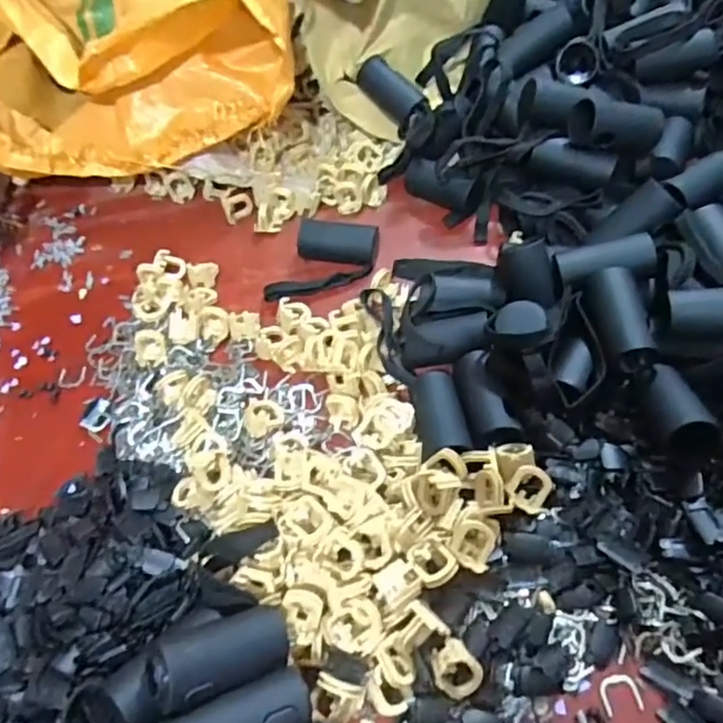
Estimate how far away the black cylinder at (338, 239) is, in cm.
47.7
